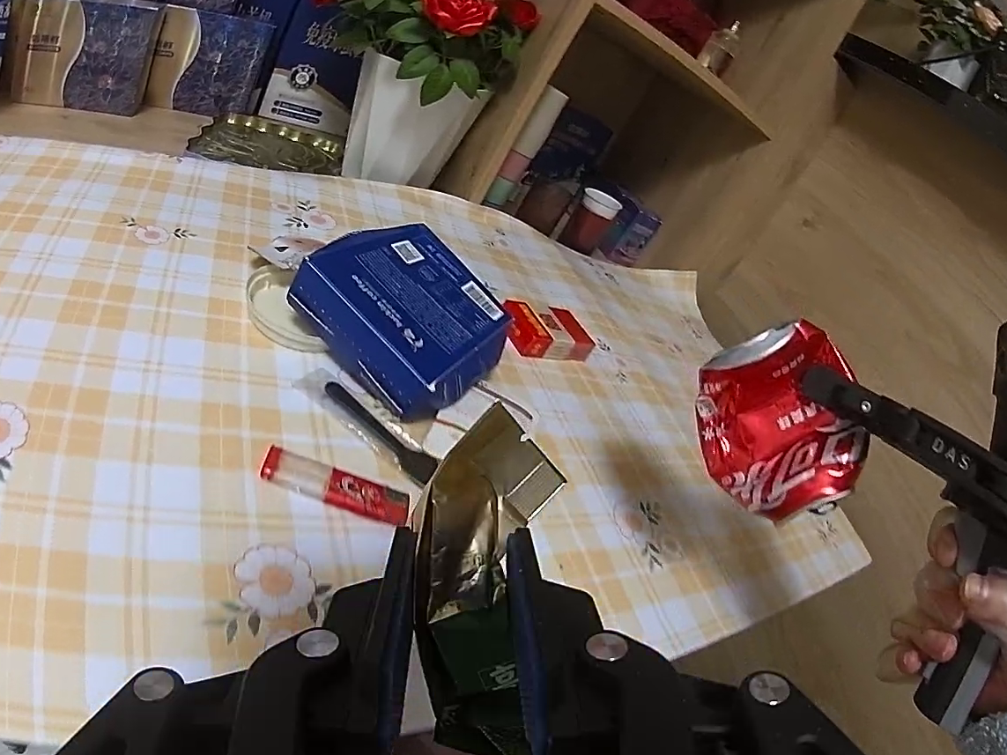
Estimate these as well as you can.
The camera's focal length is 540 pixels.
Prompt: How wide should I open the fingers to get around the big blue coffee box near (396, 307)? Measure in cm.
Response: around 13.7 centimetres

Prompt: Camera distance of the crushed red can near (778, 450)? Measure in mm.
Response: around 249 millimetres

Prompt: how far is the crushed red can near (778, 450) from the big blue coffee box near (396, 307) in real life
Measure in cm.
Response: around 24.7 centimetres

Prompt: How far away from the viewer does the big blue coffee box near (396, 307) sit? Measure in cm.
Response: around 34.9 centimetres

